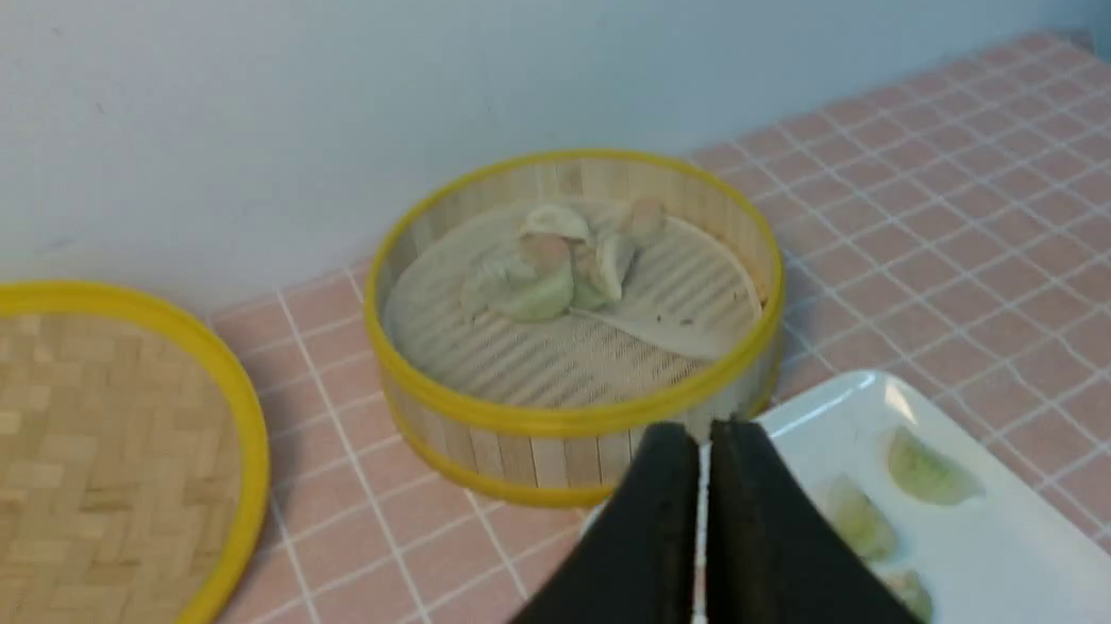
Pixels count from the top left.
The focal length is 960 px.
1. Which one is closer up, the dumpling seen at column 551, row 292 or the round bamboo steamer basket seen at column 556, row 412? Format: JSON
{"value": "round bamboo steamer basket"}
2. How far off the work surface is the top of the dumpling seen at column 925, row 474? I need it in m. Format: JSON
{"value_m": 0.021}
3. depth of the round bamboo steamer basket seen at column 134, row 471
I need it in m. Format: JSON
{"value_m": 0.536}
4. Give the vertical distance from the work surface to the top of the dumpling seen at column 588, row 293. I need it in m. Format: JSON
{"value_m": 0.046}
